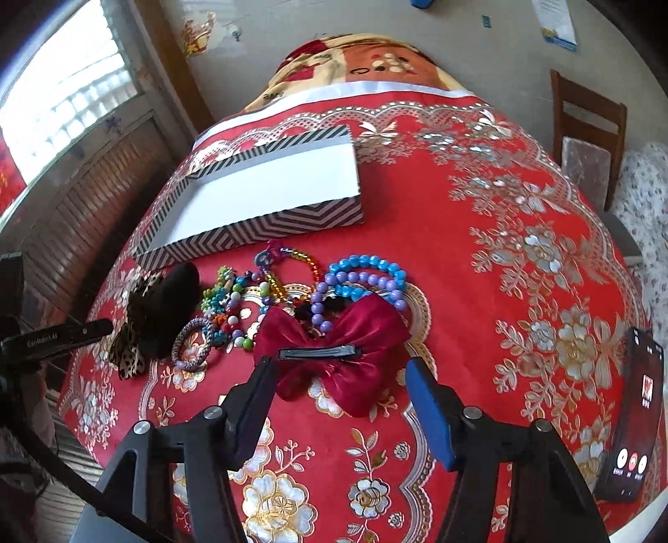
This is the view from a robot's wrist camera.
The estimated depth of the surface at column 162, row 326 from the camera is 21 cm.
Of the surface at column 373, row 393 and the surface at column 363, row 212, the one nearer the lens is the surface at column 373, row 393.
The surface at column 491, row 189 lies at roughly 25 cm from the camera.
